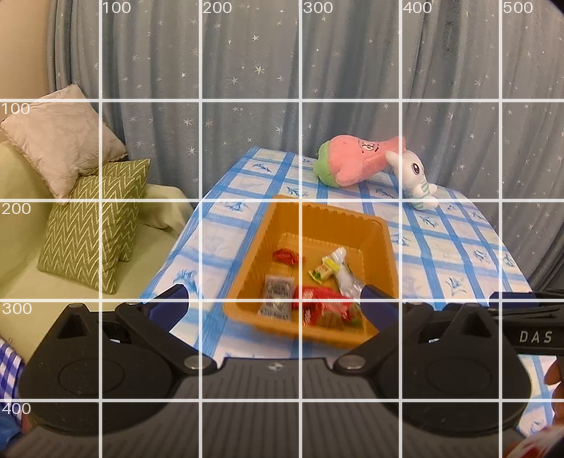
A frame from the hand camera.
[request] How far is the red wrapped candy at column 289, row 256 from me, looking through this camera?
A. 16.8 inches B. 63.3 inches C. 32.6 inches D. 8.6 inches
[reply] A.
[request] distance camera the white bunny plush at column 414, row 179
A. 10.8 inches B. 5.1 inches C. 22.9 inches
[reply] C.
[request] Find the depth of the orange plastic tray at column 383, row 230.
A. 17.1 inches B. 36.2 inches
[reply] A.
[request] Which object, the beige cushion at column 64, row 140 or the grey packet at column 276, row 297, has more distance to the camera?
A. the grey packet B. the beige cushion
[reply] B.
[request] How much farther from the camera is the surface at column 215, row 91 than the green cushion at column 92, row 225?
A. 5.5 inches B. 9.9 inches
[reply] A.
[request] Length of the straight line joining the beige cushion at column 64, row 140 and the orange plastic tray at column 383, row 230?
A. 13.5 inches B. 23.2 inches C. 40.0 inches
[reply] C.
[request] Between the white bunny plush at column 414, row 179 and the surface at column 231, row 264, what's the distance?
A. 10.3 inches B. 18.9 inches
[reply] B.
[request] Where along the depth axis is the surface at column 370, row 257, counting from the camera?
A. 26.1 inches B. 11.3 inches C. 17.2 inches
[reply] C.
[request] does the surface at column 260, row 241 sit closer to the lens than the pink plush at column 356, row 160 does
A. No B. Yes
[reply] B.
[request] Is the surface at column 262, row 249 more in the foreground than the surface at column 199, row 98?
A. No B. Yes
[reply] B.
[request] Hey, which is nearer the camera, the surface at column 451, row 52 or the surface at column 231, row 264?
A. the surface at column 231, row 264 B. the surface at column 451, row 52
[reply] A.
